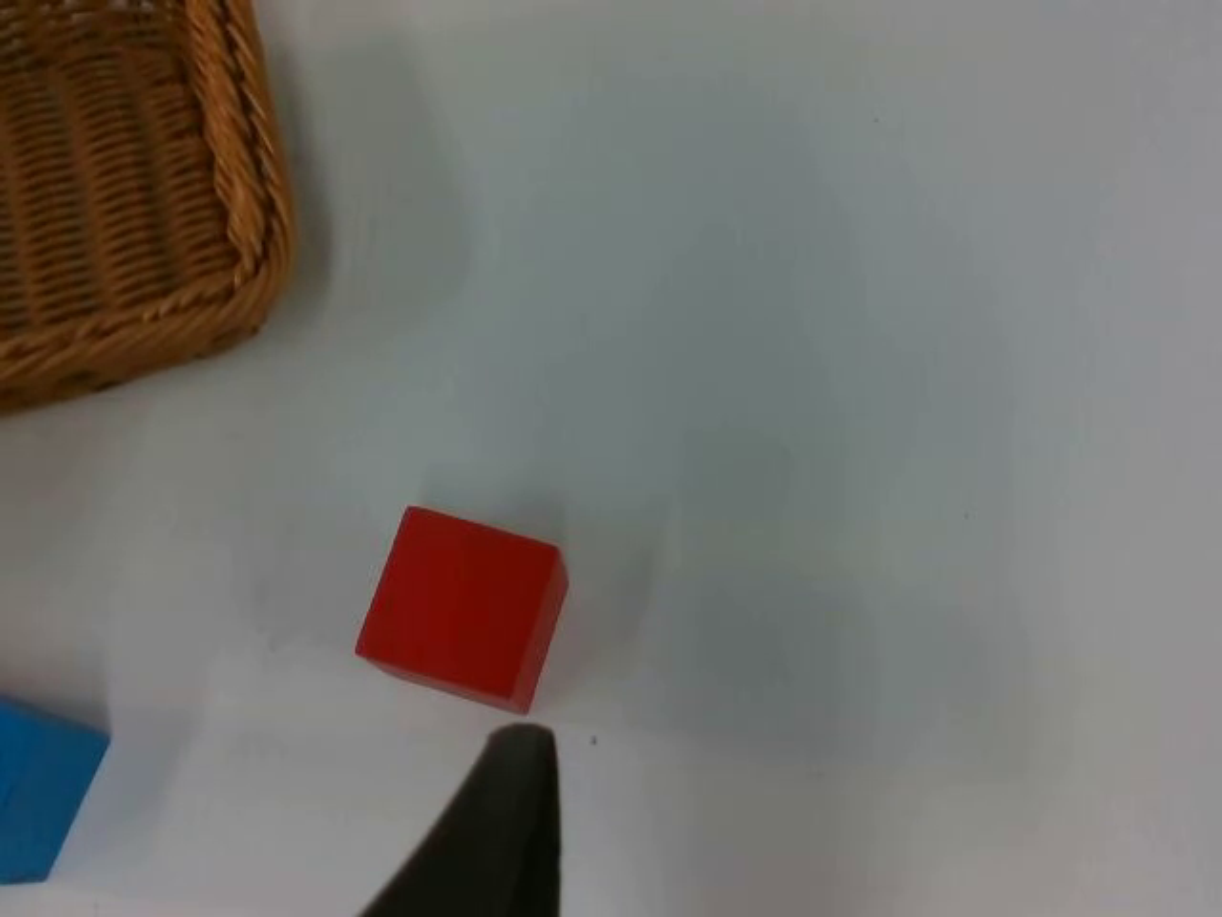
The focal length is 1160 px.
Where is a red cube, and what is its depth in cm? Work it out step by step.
Pixel: (459, 608)
Opposite edges: (438, 689), (492, 528)
Apparent span = sqrt((492 - 438)**2 + (689 - 528)**2) = 170 px
Real span ~ 5.1 cm
Depth = focal length * real span / apparent span = 1160 * 5.1 / 170 = 34.8 cm
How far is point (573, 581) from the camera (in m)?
0.399
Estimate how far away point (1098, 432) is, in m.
0.412
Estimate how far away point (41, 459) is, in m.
0.417
